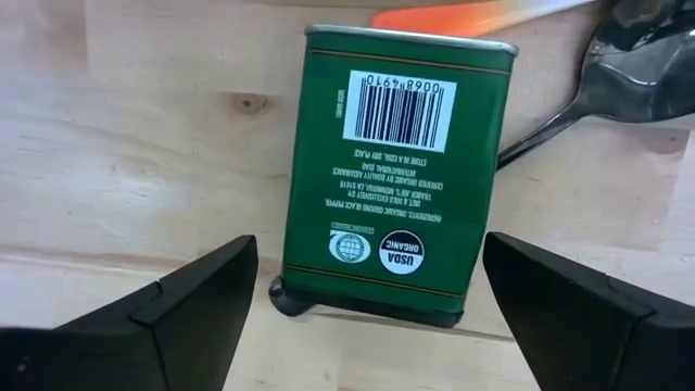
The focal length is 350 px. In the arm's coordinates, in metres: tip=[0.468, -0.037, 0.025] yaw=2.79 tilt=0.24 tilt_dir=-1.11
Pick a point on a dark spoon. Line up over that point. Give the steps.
Dark spoon: at (636, 65)
Going straight down, the gripper lands at: (380, 253)
Offset right in the image ≈ 0.074 m
Offset up in the image ≈ 0.058 m
Image right, in the arm's axes = (cos(yaw), sin(yaw)) = (cos(2.79), sin(2.79)) = (-0.939, 0.344)
Image up, in the arm's axes = (-sin(yaw), cos(yaw)) = (-0.344, -0.939)
Move = offset right × image right + offset up × image up = 0.074 × (-0.939, 0.344) + 0.058 × (-0.344, -0.939) = (-0.089, -0.029) m
New position = tip + move = (0.468, -0.037) + (-0.089, -0.029) = (0.379, -0.066) m
Distance to move = √((-0.089)² + (-0.029)²) = 0.094 m
Lined up before moving (within 0.02 m)? 0.094 ≥ 0.02, so no
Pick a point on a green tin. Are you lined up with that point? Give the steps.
Green tin: at (392, 173)
Going straight down, the gripper lands at: (380, 253)
Offset right in the image ≈ 0.002 m
Offset up in the image ≈ 0.025 m
Image right, in the arm's axes = (cos(yaw), sin(yaw)) = (cos(2.79), sin(2.79)) = (-0.939, 0.344)
Image up, in the arm's axes = (-sin(yaw), cos(yaw)) = (-0.344, -0.939)
Move = offset right × image right + offset up × image up = 0.002 × (-0.939, 0.344) + 0.025 × (-0.344, -0.939) = (-0.010, -0.023) m
New position = tip + move = (0.468, -0.037) + (-0.010, -0.023) = (0.458, -0.060) m
Distance to move = √((-0.010)² + (-0.023)²) = 0.025 m
Lined up (within 0.02 m)? 0.025 ≥ 0.02, so no
